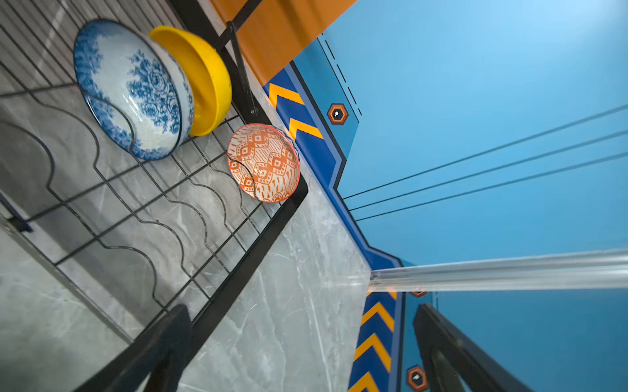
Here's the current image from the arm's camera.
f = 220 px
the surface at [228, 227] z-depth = 29.8 cm
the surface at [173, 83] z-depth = 19.1 cm
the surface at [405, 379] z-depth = 45.3 cm
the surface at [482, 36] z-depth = 32.7 cm
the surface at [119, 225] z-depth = 23.3 cm
